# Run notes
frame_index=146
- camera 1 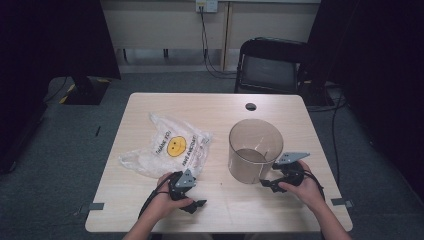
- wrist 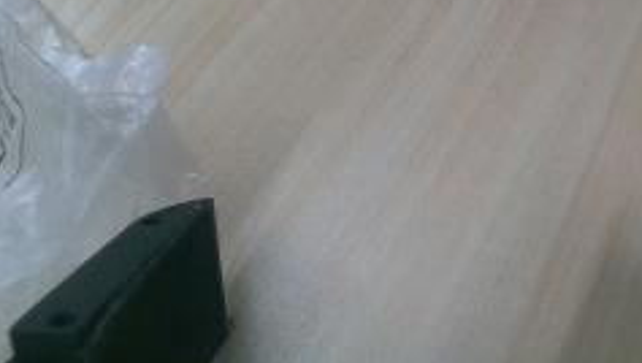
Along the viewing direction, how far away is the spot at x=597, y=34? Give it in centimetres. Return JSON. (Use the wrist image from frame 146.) {"result_cm": 13.0}
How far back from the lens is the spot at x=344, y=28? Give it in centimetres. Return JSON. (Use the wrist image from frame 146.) {"result_cm": 13.8}
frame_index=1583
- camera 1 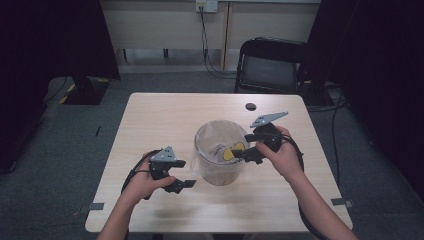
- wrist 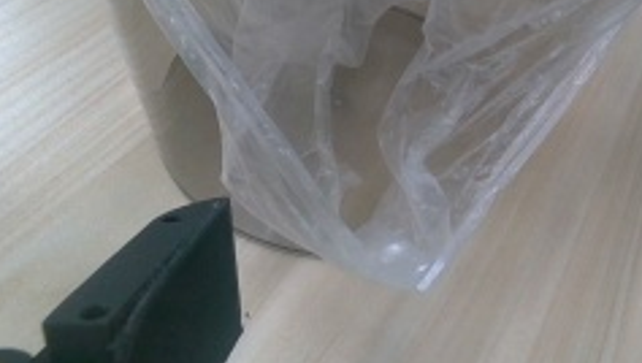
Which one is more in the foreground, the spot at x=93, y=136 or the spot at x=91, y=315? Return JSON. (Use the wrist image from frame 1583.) {"result": "spot at x=91, y=315"}
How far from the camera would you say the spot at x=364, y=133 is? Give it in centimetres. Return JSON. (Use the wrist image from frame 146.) {"result_cm": 12.3}
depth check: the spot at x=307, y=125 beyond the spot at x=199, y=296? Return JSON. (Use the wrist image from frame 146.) {"result": true}
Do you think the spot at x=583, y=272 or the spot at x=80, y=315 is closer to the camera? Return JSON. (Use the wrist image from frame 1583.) {"result": "spot at x=80, y=315"}
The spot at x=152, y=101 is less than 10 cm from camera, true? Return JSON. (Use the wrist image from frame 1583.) {"result": false}
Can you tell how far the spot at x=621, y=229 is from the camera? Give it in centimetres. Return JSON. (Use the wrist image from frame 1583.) {"result_cm": 21.5}
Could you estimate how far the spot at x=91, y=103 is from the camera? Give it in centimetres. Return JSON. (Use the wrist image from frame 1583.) {"result_cm": 23.4}
